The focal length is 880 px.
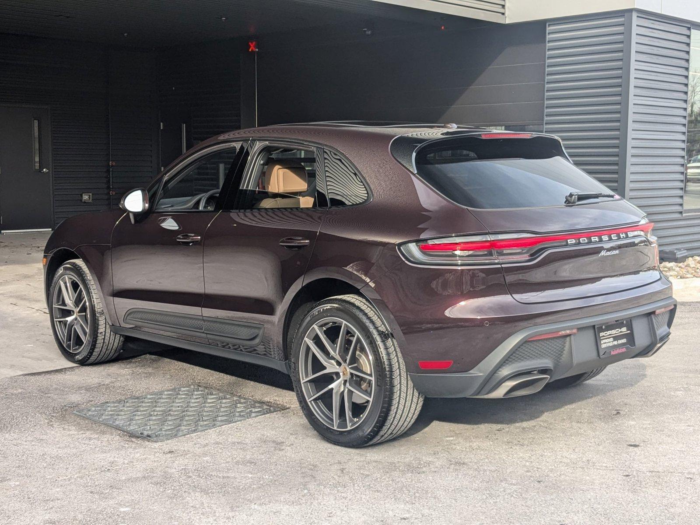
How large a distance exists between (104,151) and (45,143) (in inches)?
52.0

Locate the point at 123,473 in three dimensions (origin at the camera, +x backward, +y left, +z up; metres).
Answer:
(-4.14, 1.07, -0.99)

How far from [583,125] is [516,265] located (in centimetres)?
848

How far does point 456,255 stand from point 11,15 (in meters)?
12.5

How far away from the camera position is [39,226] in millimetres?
17406

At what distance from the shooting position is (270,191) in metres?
5.22

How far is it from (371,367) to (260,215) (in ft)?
4.09

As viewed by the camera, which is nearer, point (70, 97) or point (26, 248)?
point (26, 248)

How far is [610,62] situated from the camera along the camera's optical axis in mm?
11742

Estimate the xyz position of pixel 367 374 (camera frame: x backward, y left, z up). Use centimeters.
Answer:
(-446, -9, -57)

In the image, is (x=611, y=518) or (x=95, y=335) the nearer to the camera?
(x=611, y=518)

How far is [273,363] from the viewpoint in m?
5.07

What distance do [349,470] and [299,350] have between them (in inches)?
31.4

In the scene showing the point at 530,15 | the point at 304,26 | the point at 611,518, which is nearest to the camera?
the point at 611,518

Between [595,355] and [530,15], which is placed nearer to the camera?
[595,355]

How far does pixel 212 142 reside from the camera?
5.71 meters

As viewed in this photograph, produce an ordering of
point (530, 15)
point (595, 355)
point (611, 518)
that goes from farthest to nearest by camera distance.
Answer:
point (530, 15)
point (595, 355)
point (611, 518)

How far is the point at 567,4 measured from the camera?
1195cm

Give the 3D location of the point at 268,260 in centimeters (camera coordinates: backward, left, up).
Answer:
(-495, 46, 1)

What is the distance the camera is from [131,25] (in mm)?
15445

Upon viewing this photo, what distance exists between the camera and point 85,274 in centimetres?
634

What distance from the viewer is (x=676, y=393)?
5594 mm

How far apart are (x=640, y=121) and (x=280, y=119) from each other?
6795 millimetres
